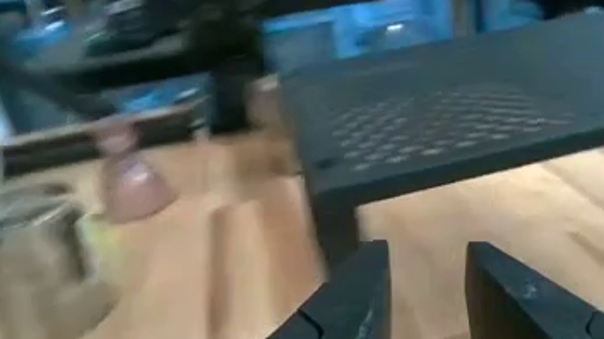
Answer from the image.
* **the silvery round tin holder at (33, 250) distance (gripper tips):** 33.4 cm
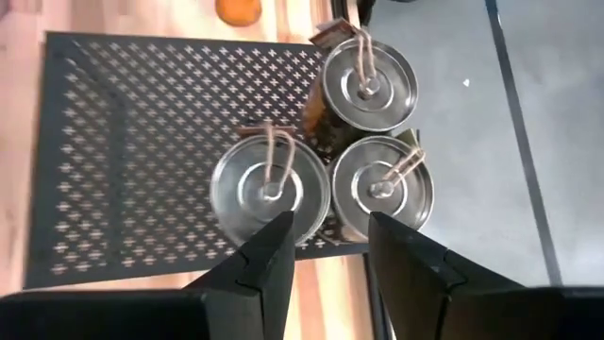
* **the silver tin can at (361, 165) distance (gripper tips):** 10.4 cm
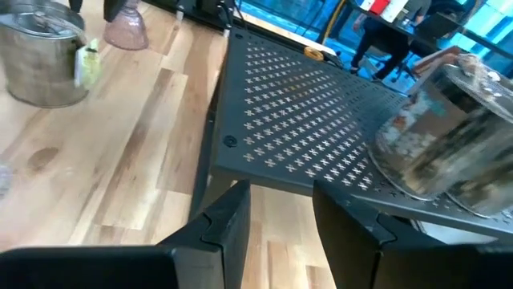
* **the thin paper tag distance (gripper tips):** 29.5 cm
